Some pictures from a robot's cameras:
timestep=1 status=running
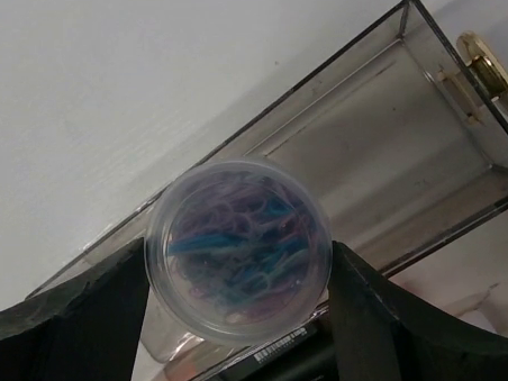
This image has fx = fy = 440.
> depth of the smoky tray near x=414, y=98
About 0.212 meters.
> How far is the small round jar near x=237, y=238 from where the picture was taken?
About 0.146 meters.
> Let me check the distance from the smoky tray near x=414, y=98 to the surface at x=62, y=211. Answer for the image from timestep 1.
About 0.214 meters.
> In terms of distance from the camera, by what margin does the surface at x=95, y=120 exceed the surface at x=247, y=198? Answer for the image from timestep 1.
About 0.115 meters.
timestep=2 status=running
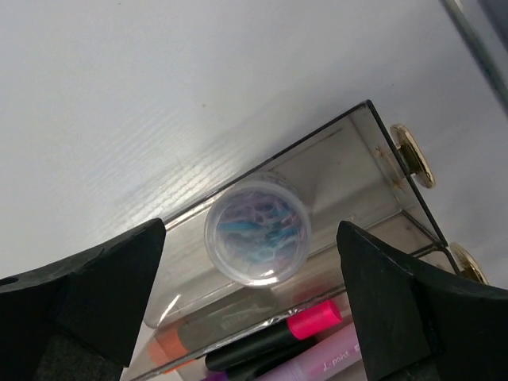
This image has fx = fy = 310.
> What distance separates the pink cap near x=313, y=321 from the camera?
About 0.213 meters.
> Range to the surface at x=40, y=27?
About 0.217 meters.
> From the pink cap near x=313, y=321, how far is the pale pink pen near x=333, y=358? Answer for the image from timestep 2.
About 0.029 meters.
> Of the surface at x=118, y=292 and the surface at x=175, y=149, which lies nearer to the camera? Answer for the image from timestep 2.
The surface at x=118, y=292.
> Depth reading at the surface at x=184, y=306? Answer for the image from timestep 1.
About 0.145 meters.
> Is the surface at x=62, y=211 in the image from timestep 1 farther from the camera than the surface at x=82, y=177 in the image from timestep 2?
Yes.
